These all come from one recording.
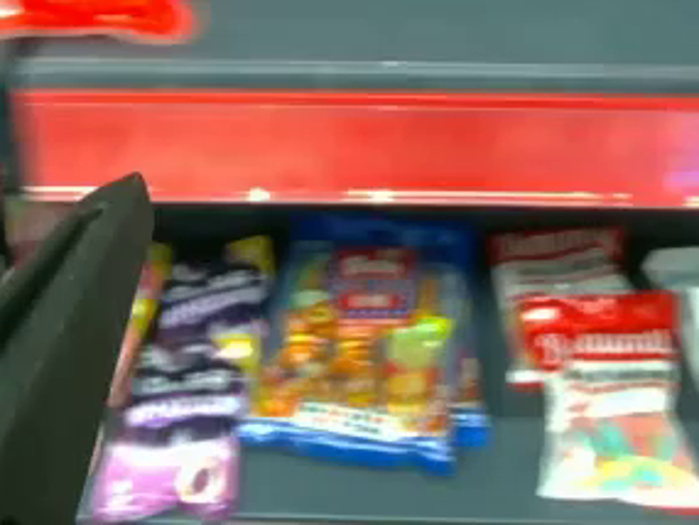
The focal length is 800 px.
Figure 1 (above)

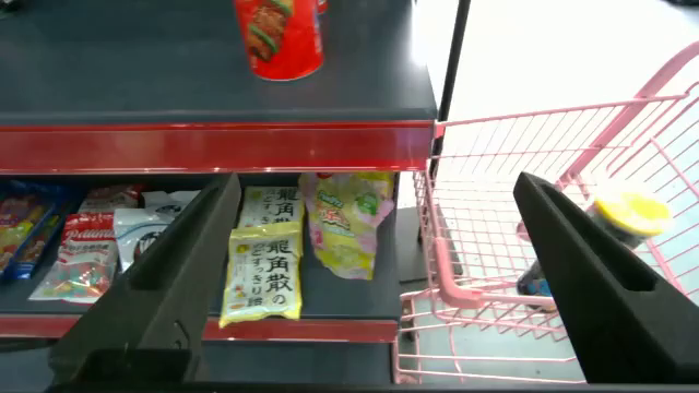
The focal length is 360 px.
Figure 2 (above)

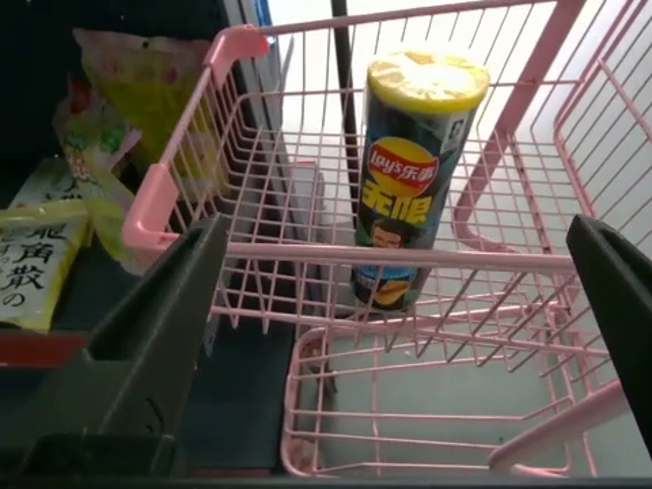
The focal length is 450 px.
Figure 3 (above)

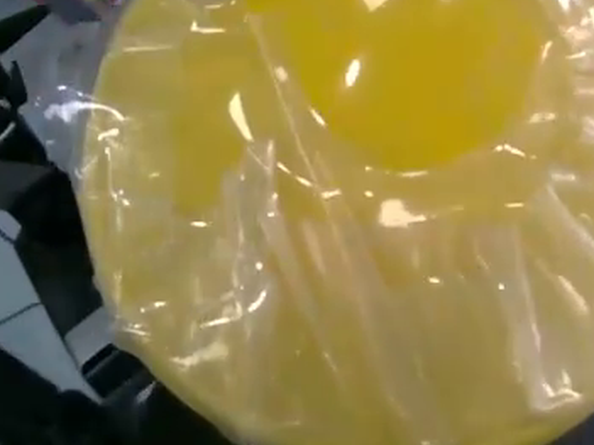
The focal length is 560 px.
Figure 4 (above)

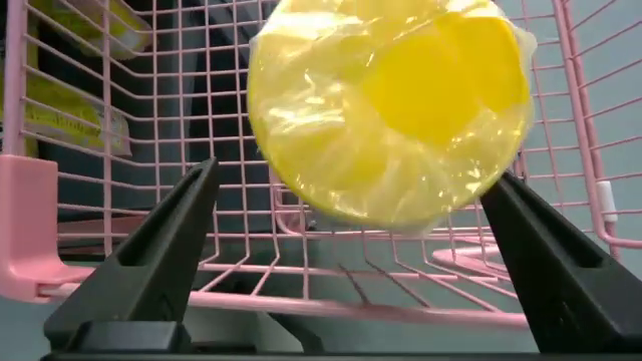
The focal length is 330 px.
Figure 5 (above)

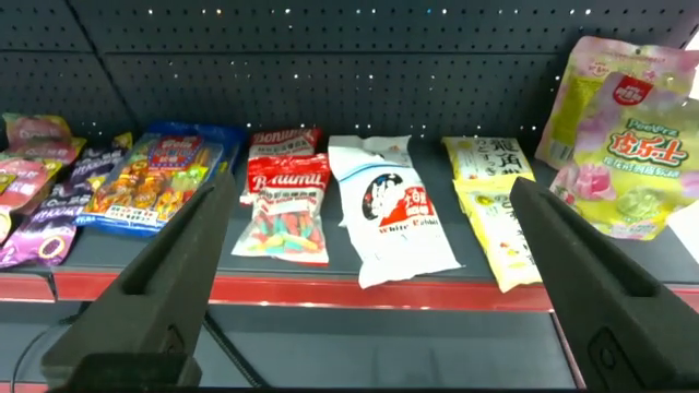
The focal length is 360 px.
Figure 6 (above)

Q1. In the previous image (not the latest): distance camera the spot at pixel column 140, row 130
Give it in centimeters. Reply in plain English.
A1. Estimated at 38.9 centimetres.

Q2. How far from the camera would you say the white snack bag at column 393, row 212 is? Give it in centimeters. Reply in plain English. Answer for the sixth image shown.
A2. Around 45.0 centimetres.

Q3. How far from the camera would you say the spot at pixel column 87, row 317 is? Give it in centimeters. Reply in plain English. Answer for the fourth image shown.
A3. It's 59.2 centimetres away.

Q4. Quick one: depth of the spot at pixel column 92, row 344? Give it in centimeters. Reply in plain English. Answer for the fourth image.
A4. The depth is 57.2 centimetres.

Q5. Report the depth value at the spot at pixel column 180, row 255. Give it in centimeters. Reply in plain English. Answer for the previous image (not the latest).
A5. That's 8.6 centimetres.

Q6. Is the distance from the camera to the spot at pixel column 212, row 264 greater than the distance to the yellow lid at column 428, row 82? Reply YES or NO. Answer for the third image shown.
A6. NO

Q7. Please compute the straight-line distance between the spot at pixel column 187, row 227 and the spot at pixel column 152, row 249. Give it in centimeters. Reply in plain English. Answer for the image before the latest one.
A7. Around 1.2 centimetres, point to point.

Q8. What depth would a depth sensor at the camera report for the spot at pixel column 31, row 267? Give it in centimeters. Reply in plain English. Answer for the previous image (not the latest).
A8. That's 17.4 centimetres.

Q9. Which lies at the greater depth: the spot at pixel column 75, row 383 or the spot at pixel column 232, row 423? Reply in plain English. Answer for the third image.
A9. Looks like the spot at pixel column 232, row 423.

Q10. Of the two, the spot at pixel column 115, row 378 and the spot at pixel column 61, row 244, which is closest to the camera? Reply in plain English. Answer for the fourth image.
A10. The spot at pixel column 115, row 378, by the look of it.

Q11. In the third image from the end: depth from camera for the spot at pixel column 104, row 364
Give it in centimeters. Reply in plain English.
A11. About 55.7 centimetres.

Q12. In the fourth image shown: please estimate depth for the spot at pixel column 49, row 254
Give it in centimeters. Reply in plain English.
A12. Approximately 63.7 centimetres.

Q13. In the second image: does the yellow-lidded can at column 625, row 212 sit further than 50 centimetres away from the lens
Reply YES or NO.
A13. NO

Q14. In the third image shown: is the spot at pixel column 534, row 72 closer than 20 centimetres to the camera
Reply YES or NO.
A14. NO

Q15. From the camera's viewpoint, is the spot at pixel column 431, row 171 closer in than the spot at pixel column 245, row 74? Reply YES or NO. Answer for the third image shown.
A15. YES

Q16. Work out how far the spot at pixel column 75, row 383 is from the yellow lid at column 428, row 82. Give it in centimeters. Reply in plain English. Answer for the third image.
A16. Straight line: 20.8 centimetres.

